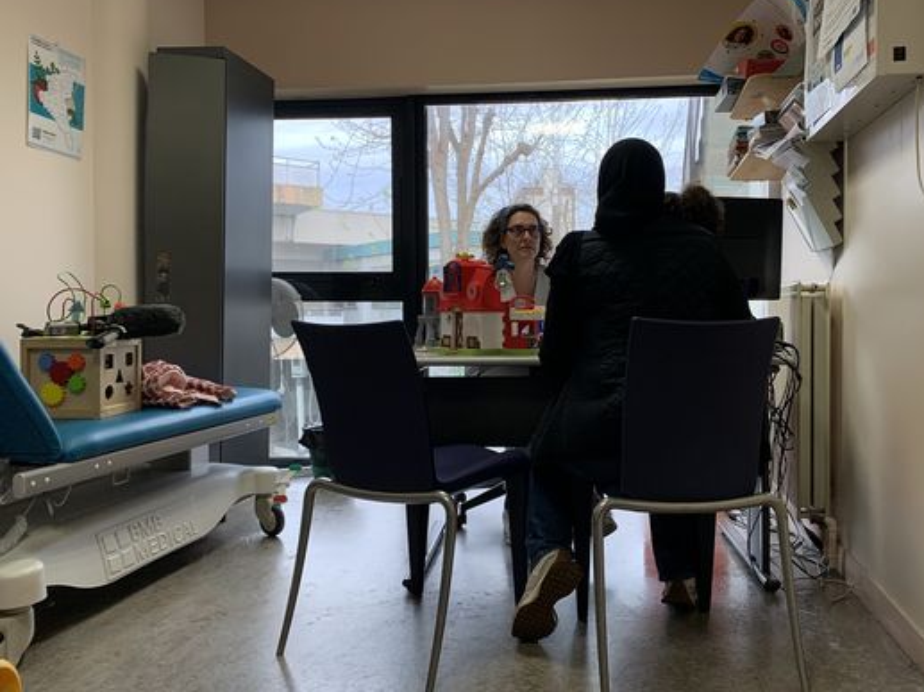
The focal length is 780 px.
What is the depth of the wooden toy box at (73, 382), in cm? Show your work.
Opposite edges: (21, 371), (141, 371)
Actual span ≈ 35.4 cm
Span in the image = 141 - 21 = 120 px
Depth = focal length × actual span / span in the image = 780 × 35.4 / 120 = 230.1 cm
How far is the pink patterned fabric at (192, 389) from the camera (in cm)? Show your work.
Opposite edges: (141, 383), (235, 392)
Actual span ≈ 32.4 cm
Span in the image = √((235 - 141)² + (392 - 383)²) = 94 px
Depth = focal length × actual span / span in the image = 780 × 32.4 / 94 = 268.9 cm
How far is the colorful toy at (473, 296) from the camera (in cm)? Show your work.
Opposite edges: (423, 302), (547, 302)
Actual span ≈ 37.4 cm
Span in the image = 547 - 423 = 124 px
Depth = focal length × actual span / span in the image = 780 × 37.4 / 124 = 235.3 cm
